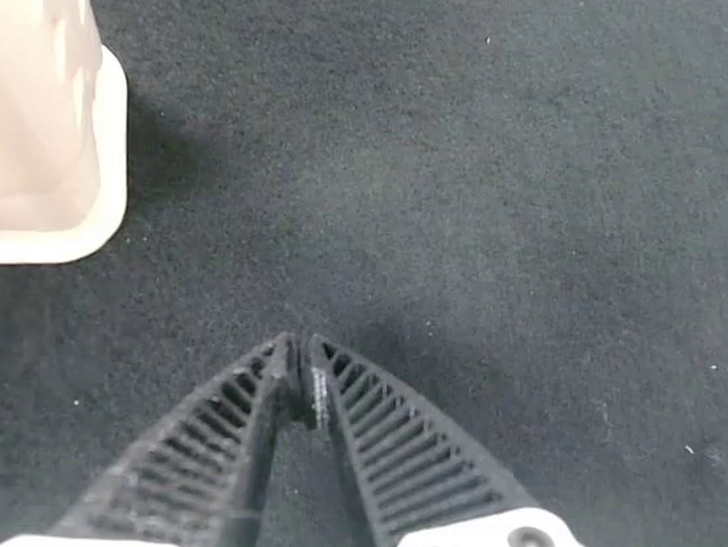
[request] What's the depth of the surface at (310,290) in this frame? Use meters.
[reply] 0.169 meters
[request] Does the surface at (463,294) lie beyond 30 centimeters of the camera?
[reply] nope
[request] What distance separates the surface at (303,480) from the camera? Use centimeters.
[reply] 15.2 centimeters
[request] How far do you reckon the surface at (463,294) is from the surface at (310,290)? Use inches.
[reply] 1.8 inches
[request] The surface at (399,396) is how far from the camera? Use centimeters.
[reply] 11.0 centimeters
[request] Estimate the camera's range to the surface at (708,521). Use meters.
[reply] 0.173 meters
